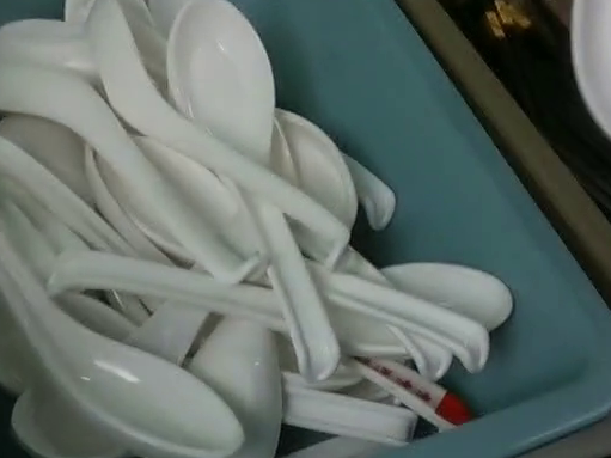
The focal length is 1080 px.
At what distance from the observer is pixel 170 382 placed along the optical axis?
33.5cm

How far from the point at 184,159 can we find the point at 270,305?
6.7 centimetres

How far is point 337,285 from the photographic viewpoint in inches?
14.20

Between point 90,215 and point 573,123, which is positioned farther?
point 573,123

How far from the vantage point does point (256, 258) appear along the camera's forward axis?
35.5 centimetres

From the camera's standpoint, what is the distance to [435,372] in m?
0.358

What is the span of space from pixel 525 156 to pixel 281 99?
4.51 inches

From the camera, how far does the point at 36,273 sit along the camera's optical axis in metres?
0.352

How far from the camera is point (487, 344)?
1.148 feet

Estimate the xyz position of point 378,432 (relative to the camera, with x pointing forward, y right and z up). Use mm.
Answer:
(367, 25, -70)

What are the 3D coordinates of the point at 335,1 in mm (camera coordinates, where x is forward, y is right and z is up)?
(438, 12, 91)

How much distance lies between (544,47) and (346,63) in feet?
0.671

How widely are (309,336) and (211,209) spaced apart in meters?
0.058

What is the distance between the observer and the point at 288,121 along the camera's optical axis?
1.362ft

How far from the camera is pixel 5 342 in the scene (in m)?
0.340

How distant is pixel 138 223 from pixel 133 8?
0.107 metres

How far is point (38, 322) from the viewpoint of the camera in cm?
33.7

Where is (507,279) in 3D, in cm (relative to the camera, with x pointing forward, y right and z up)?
(38.1, 7.1, -1.8)

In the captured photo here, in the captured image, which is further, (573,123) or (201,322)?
(573,123)

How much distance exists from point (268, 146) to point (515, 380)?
0.124 meters
